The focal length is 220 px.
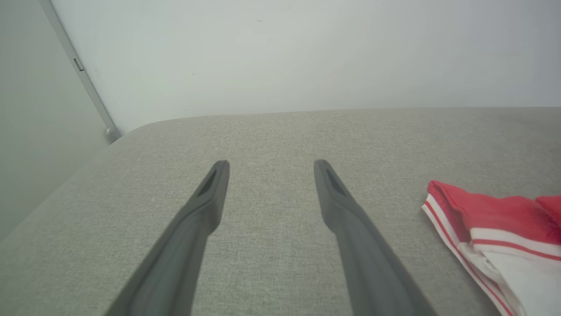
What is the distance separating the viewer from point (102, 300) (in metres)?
0.17

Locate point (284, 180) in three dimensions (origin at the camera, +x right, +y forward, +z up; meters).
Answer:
(0.005, 0.264, -0.036)

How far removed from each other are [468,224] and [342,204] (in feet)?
0.53

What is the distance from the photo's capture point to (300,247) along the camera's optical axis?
0.632ft

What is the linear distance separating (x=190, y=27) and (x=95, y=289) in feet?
1.95

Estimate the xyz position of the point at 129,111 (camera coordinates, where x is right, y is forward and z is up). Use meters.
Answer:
(-0.523, 0.733, 0.137)

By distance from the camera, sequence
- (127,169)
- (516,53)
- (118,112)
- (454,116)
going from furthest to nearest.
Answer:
(118,112) → (516,53) → (454,116) → (127,169)

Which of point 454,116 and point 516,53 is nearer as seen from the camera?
point 454,116

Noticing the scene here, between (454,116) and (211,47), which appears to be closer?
(454,116)

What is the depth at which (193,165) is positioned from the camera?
1.003 feet

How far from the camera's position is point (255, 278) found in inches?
6.87

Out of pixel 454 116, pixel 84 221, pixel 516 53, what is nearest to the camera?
pixel 84 221

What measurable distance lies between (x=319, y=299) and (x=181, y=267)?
140 millimetres

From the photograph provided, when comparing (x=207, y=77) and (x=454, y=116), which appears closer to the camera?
(x=454, y=116)

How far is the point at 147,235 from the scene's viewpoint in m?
0.21

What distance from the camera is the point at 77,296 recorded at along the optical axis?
0.17 m

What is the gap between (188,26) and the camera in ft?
1.83

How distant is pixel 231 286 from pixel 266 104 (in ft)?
1.82

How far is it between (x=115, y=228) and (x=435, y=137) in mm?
435

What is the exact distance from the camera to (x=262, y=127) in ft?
1.31

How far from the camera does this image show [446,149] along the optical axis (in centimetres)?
28.6

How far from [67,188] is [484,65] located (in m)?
0.94

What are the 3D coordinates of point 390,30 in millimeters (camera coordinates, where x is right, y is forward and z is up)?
(272, 521, 297)
